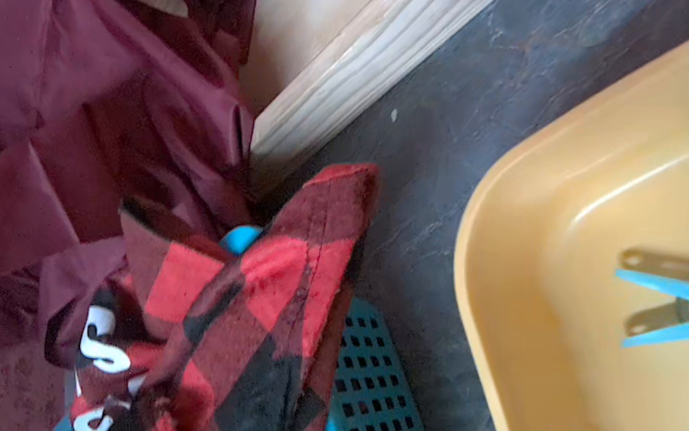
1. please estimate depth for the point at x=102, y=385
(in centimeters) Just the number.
25.3
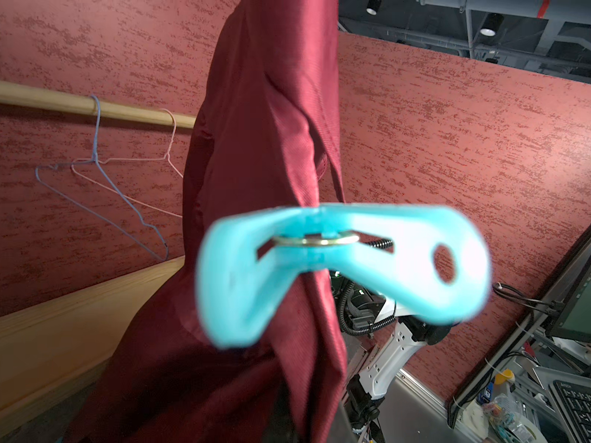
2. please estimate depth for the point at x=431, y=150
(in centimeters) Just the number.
74.9
